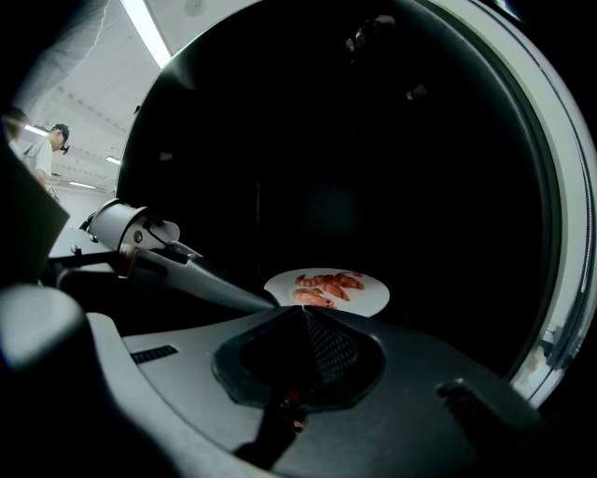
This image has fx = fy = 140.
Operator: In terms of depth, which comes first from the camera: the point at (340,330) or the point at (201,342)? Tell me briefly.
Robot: Pretty sure it's the point at (201,342).
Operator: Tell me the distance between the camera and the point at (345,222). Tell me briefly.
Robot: 0.324 m.
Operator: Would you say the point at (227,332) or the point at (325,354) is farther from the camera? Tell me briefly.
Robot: The more distant is the point at (325,354).
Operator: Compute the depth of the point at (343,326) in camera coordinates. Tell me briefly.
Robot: I'd say 0.070 m.
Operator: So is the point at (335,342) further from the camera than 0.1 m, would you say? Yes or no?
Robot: no
